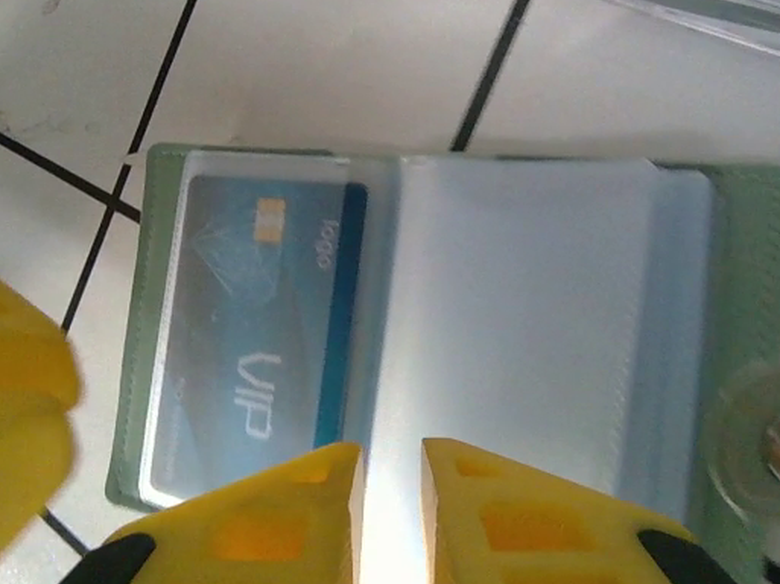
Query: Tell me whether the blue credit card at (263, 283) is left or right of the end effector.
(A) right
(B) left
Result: (B)
